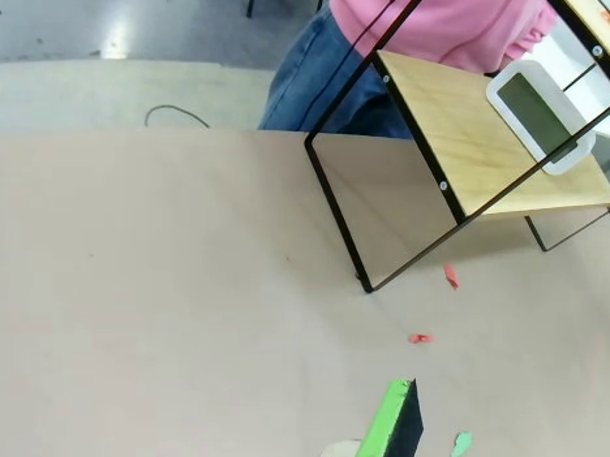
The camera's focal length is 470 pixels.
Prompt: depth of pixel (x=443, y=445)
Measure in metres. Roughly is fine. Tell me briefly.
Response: The range from the camera to pixel (x=443, y=445) is 0.44 metres.

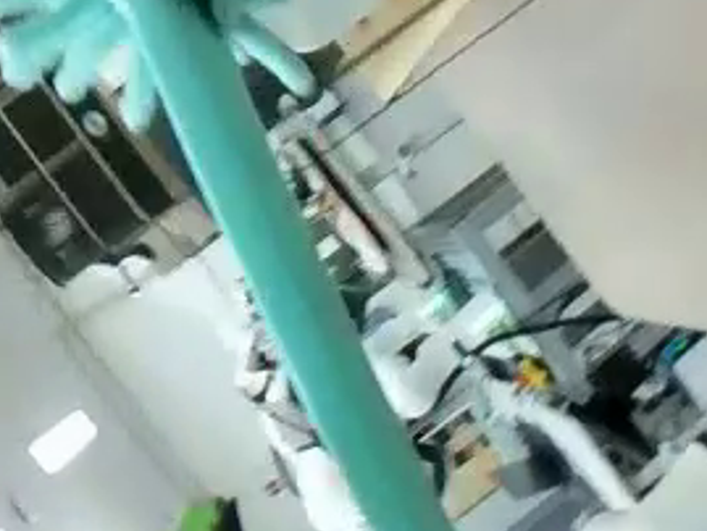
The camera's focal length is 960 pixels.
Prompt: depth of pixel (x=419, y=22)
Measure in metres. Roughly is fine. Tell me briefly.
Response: The range from the camera to pixel (x=419, y=22) is 0.53 metres.

